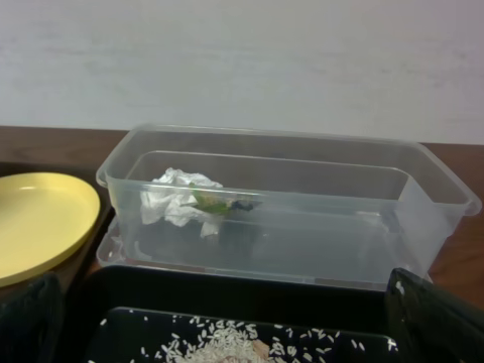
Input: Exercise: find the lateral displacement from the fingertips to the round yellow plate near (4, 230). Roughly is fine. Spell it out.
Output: Left nine inches
